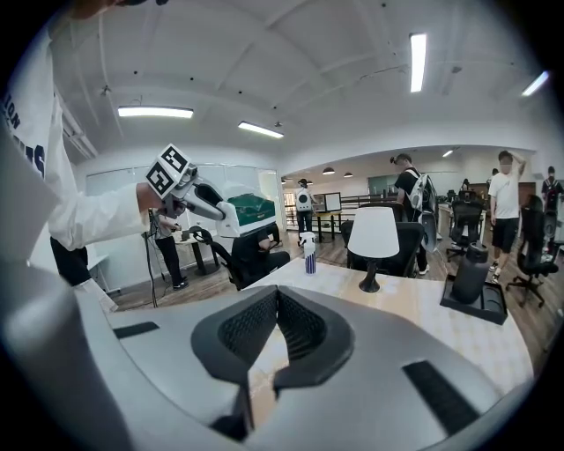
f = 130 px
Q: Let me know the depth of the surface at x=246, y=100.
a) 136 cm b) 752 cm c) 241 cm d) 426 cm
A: c
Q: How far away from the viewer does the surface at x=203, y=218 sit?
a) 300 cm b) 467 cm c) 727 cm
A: a
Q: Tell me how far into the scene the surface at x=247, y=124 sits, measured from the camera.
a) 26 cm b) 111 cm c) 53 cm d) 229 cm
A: d
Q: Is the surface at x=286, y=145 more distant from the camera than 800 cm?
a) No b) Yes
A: a
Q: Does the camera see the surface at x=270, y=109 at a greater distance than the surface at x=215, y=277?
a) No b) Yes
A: b
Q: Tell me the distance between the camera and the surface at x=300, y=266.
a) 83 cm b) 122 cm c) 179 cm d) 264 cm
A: a
